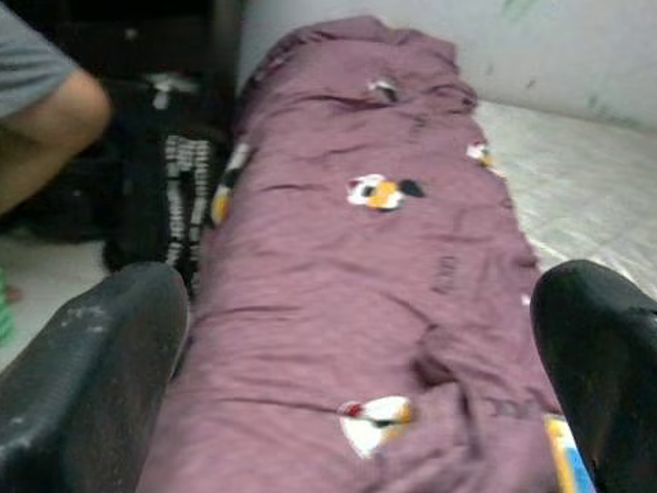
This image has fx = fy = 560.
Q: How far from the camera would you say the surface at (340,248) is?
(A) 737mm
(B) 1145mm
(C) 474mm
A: (A) 737mm
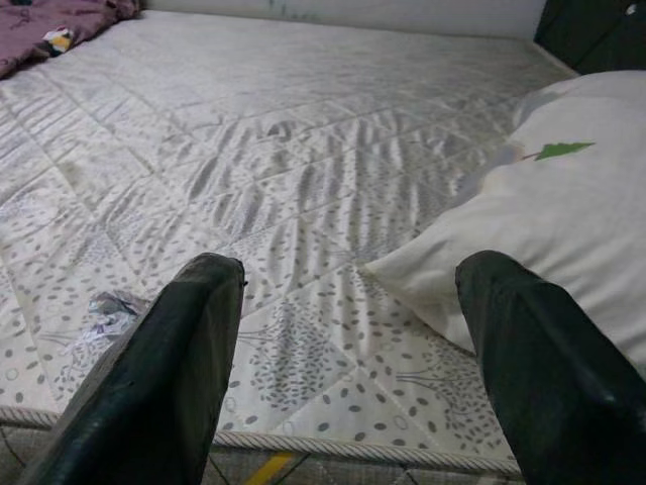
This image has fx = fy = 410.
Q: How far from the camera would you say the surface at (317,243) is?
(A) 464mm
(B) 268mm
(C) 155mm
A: (A) 464mm
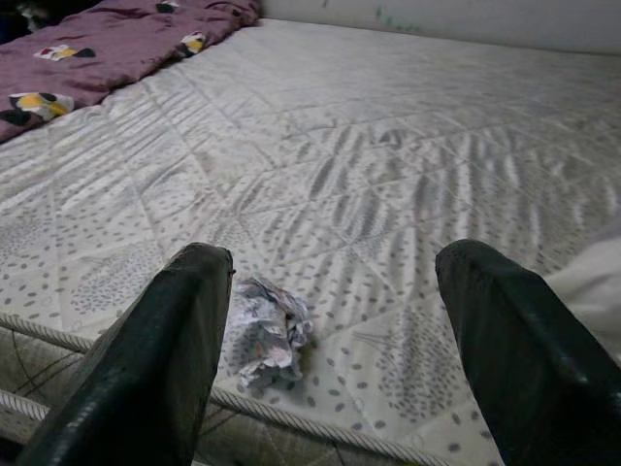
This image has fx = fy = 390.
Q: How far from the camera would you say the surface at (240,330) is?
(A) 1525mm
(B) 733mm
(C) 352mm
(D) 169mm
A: (C) 352mm
